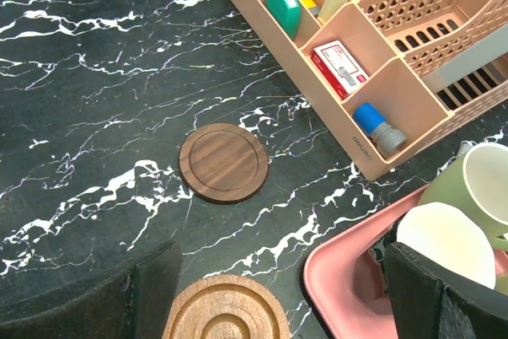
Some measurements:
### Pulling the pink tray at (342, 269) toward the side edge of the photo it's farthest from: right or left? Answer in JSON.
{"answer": "left"}

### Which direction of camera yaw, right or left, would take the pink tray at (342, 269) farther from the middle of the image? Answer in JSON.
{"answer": "left"}

